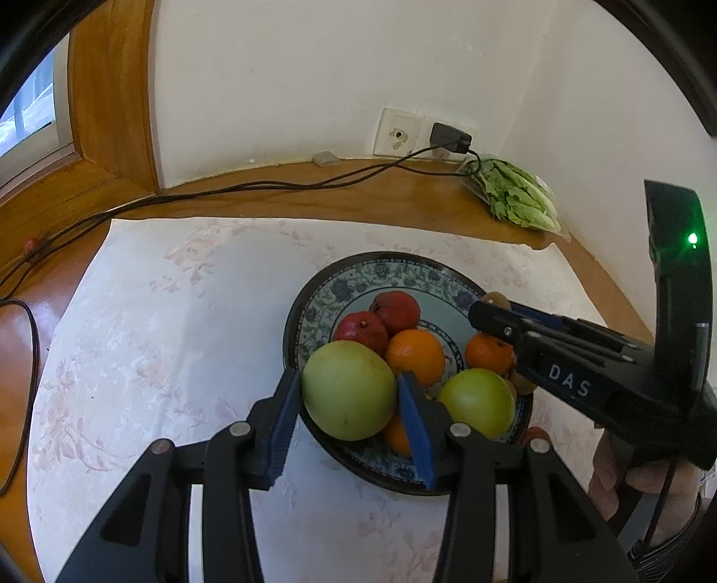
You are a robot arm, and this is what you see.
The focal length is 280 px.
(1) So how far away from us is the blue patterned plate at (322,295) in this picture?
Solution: Close to 18.1 centimetres.
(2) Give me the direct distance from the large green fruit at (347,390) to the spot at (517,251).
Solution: Roughly 32.9 centimetres.
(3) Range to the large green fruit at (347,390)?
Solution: It's about 10.5 centimetres away.
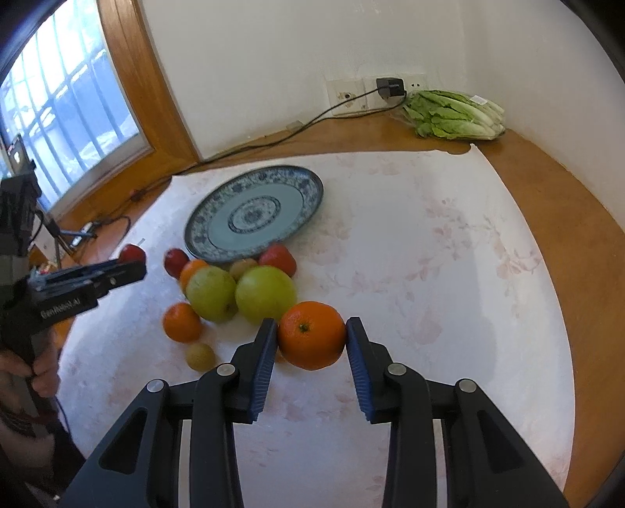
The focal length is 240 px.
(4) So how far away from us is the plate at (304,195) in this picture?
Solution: Close to 27.9 centimetres.
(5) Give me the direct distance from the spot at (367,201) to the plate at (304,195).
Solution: Roughly 7.4 centimetres.
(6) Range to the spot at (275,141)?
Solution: It's about 46.8 centimetres away.
